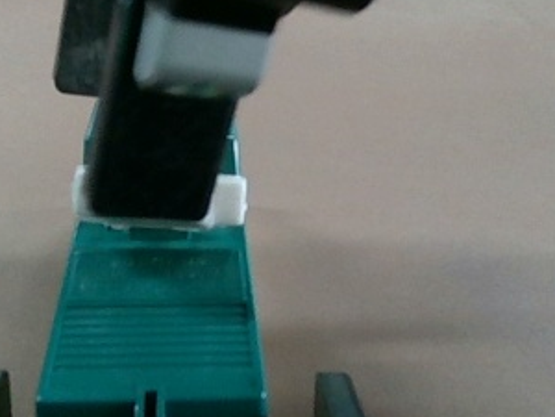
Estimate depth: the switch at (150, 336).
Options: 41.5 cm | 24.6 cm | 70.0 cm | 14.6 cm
14.6 cm
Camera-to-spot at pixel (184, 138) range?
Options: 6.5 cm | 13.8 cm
13.8 cm
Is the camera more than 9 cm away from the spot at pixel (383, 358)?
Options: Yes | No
Yes
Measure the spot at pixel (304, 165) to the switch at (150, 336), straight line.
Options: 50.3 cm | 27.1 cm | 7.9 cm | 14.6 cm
14.6 cm
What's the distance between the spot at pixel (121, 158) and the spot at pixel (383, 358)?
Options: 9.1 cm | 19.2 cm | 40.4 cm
9.1 cm
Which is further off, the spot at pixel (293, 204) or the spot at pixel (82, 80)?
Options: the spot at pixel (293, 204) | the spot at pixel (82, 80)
the spot at pixel (293, 204)
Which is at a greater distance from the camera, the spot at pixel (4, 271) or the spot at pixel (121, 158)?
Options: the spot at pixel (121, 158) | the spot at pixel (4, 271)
the spot at pixel (4, 271)
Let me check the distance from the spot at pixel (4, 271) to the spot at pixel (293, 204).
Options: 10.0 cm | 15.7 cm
10.0 cm
